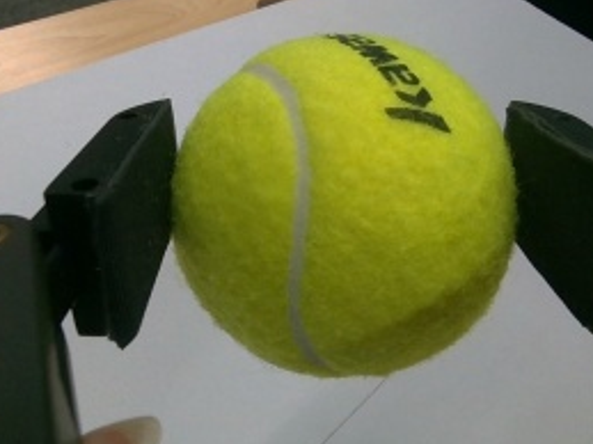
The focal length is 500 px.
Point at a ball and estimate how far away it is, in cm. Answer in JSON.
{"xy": [342, 204], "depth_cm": 6.5}
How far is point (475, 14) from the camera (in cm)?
53.3
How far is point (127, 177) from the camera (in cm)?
7.6
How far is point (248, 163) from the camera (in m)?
0.070
